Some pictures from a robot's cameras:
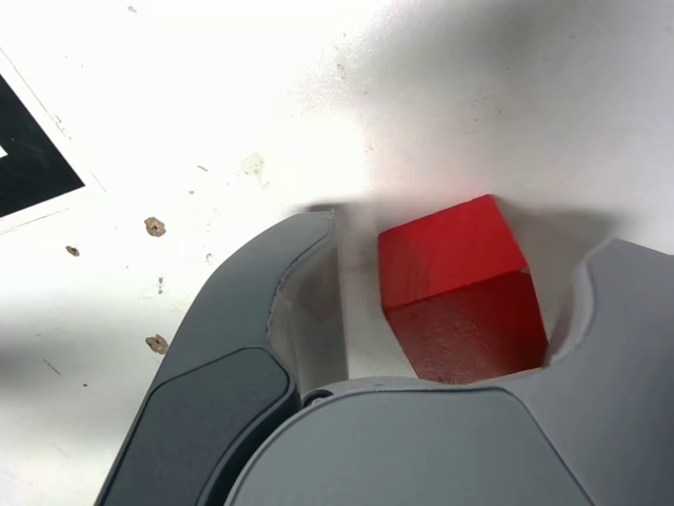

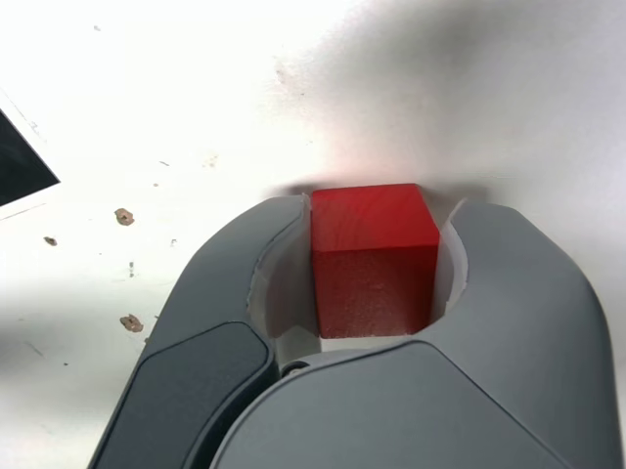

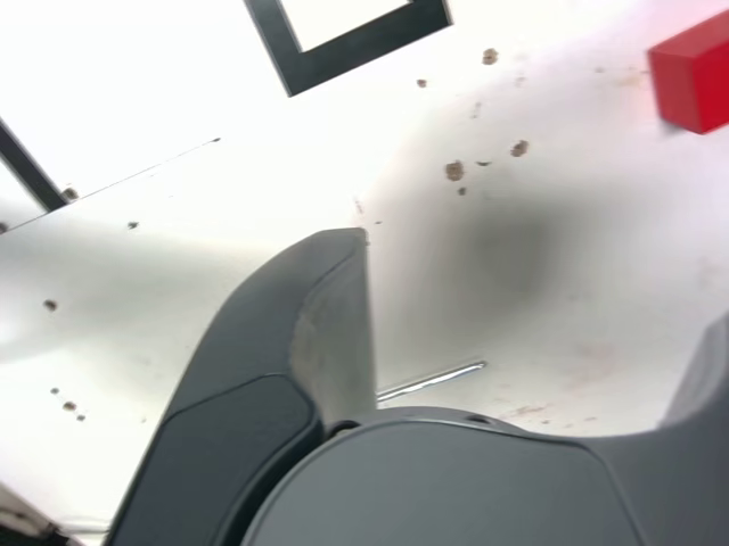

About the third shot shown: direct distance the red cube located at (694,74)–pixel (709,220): 117mm
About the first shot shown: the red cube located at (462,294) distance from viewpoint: 109mm
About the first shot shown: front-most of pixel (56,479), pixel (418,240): Pixel (418,240)
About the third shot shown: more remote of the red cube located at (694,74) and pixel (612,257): Pixel (612,257)
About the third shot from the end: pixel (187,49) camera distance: 114mm
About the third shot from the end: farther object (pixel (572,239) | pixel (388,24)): Pixel (572,239)
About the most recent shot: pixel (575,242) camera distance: 295mm
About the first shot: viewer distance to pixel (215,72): 118mm
